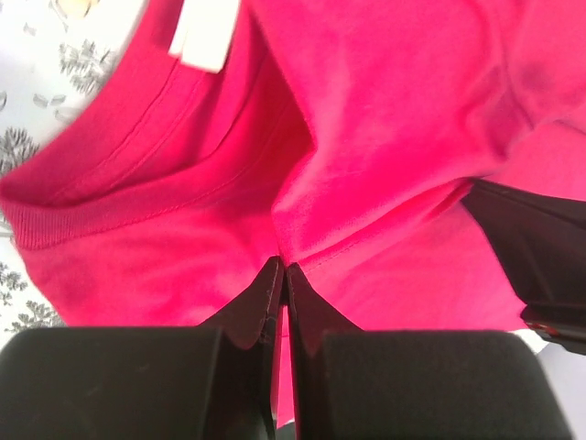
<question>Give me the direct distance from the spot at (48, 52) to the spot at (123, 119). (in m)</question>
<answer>Around 0.029 meters.</answer>
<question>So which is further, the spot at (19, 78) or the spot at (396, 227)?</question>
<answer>The spot at (396, 227).</answer>
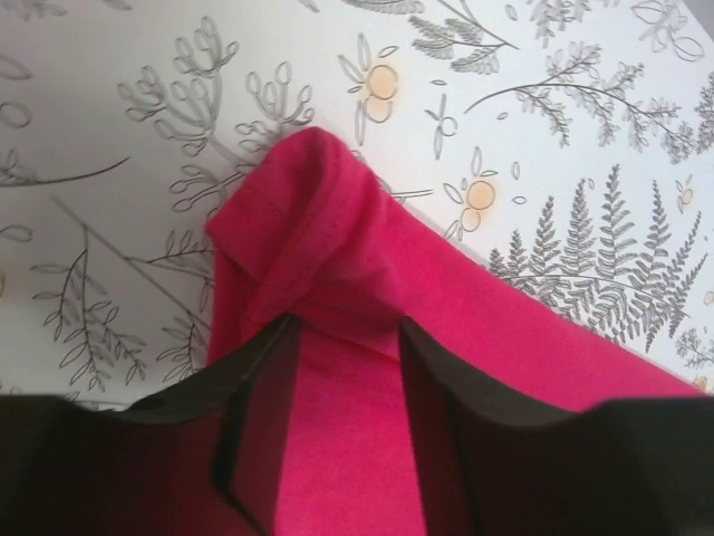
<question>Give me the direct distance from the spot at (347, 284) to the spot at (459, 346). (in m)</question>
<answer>Around 0.063 meters.</answer>
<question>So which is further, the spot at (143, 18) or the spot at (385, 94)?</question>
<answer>The spot at (385, 94).</answer>
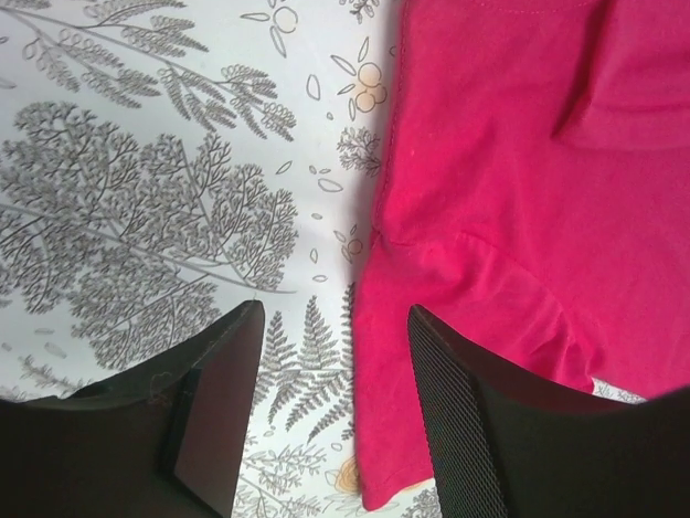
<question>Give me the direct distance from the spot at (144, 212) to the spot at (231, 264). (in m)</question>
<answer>Around 0.040 meters.</answer>
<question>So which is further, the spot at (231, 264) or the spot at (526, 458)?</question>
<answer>The spot at (231, 264).</answer>
